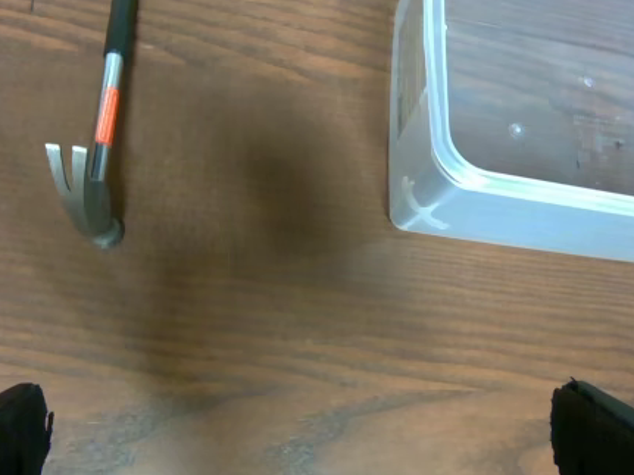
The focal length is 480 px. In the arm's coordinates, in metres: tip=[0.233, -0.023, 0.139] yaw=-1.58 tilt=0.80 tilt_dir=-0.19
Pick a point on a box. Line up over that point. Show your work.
Box: pixel (586, 134)
Where the gripper would land: (258, 401)
Offset right in the image: about 0.212 m
Offset up in the image: about 0.172 m
Image right, in the arm's axes = (cos(yaw), sin(yaw)) = (cos(-1.58), sin(-1.58)) = (-0.009, -1.000)
Image up, in the arm's axes = (-sin(yaw), cos(yaw)) = (1.000, -0.009)
Move = offset right * image right + offset up * image up = 0.212 * (-0.009, -1.000) + 0.172 * (1.000, -0.009) = (0.170, -0.214) m
Goal = tip + move = (0.233, -0.023) + (0.170, -0.214) = (0.403, -0.237) m
Length of the move = sqrt(0.170^2 + (-0.214)^2) = 0.273 m
Already lined up (within 0.02 m)? 0.273 >= 0.02, so no
